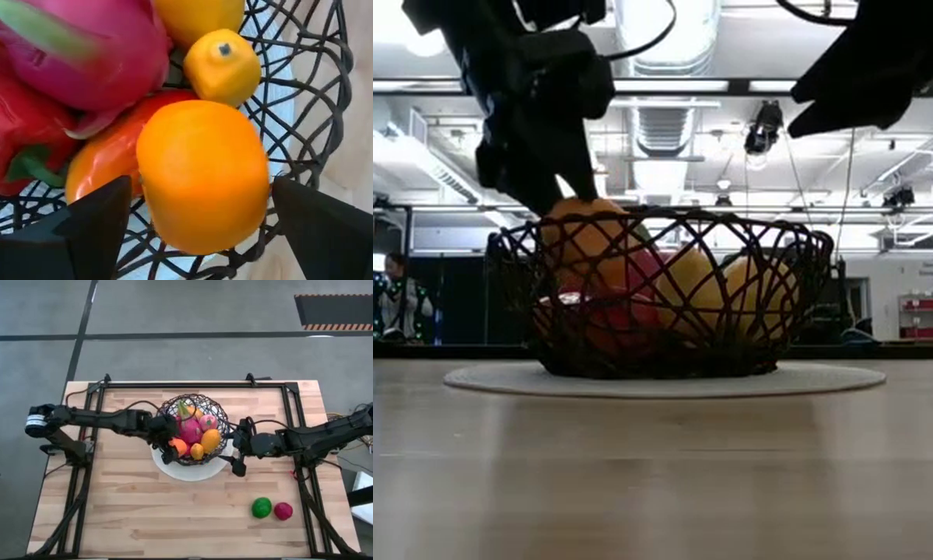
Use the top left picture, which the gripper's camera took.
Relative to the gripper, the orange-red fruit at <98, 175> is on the left.
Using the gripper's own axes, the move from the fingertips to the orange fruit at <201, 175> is 2 mm left, 8 mm up and 5 mm back.
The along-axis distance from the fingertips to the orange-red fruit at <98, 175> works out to 44 mm.
